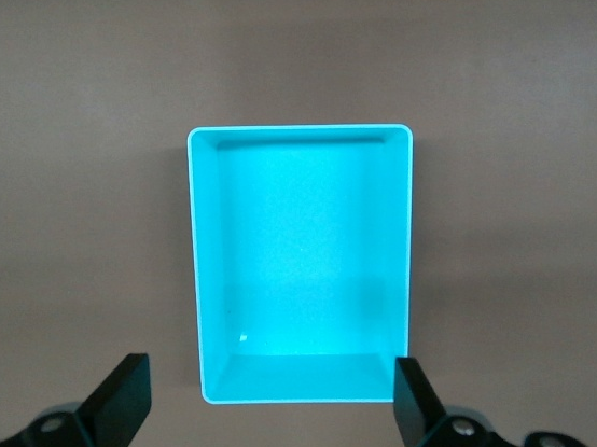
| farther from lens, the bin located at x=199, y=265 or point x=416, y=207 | point x=416, y=207 |
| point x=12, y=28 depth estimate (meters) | 0.518 |
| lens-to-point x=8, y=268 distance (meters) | 0.564 |
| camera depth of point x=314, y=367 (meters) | 0.538 |
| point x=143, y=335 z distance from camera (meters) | 0.575 |
